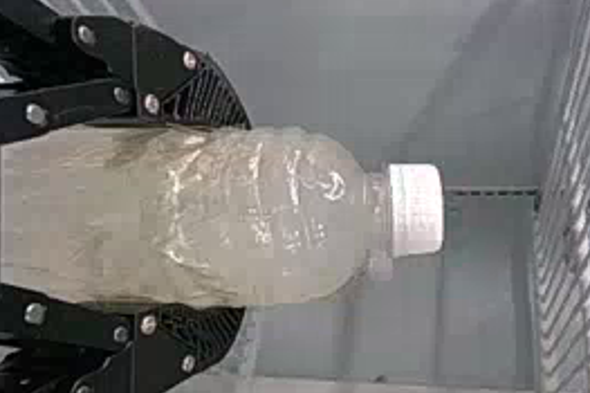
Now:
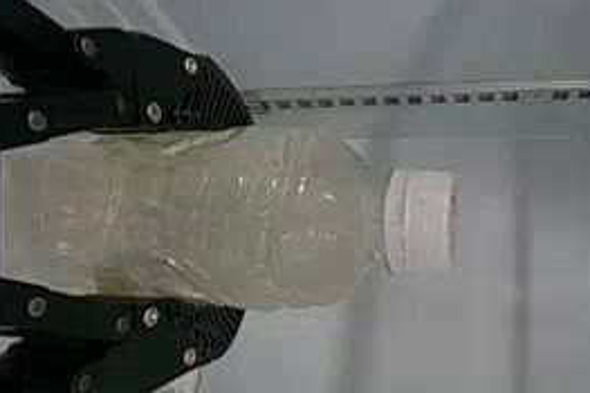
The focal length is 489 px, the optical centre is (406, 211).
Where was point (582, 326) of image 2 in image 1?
[472, 320]
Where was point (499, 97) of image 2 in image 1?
hidden
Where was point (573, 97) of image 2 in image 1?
[467, 192]
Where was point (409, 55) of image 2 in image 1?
[376, 172]
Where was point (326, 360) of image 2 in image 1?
[329, 342]
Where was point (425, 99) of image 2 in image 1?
hidden
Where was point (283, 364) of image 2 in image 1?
[304, 345]
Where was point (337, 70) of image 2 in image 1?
hidden
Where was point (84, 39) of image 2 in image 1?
on the gripper
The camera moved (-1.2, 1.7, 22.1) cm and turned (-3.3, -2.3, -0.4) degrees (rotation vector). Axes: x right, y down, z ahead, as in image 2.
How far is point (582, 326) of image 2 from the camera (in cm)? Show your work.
In image 1: (472, 320)
Lens distortion: small
With the camera's turn undone = (472, 320) rotated by (3.3, 2.3, 0.4) degrees = (491, 292)
Parallax in x = 491 − 582 = -91 px
Pixels from centre = 491 − 406 = 85 px
Depth = (focal length × move right − pixels from centre × move ahead) ÷ parallax = (489 × (-1.2) − 85 × 22.1) ÷ (-91) = (-586.8 − 1878.5) ÷ (-91) = -2465.3 ÷ (-91) = 27.1 cm
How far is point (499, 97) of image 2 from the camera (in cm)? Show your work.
In image 1: hidden, so can't triangulate
Depth by eye ≈ 28.5 cm
